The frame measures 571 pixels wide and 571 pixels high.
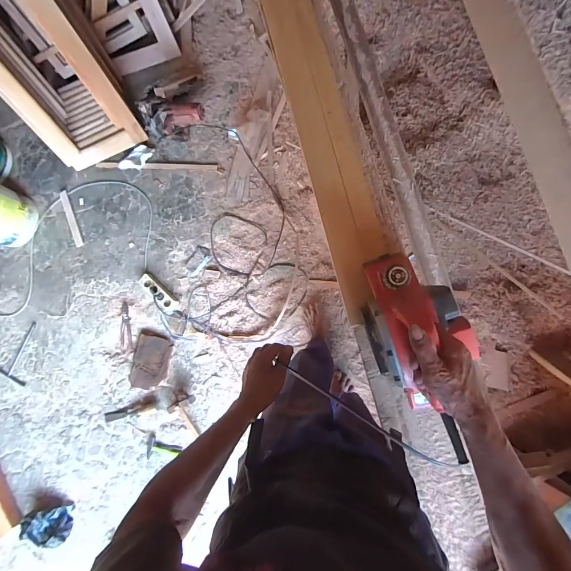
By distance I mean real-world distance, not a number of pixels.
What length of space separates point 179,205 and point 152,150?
1.037 feet

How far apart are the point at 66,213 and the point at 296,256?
115.1 centimetres

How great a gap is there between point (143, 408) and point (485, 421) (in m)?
1.374

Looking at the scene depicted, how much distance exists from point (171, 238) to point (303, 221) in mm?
607

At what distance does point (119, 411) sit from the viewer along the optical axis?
1.435 m

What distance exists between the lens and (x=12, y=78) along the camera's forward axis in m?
1.355

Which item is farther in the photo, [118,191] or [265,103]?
[118,191]

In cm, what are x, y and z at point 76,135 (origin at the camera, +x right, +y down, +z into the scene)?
(-99.2, -71.1, 154.1)

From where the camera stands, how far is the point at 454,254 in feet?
3.666

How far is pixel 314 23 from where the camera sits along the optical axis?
70.6 centimetres

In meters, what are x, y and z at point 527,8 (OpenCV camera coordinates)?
(0.461, -0.527, 0.618)

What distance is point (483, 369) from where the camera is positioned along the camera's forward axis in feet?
3.747

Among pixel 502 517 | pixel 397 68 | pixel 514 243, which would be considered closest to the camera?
pixel 502 517

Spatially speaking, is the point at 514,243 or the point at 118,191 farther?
the point at 118,191

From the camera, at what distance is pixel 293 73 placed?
681 mm

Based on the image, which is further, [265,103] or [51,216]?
[51,216]

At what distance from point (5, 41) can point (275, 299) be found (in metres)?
1.537

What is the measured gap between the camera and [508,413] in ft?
3.652

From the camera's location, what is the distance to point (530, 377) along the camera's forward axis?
3.550 feet

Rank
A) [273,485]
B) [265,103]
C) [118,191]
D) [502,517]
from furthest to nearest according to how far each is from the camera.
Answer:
[118,191]
[265,103]
[273,485]
[502,517]

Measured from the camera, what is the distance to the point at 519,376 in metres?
1.093

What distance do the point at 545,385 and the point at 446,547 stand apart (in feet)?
2.536

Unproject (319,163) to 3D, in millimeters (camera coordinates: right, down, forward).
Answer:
(69, -247, 659)
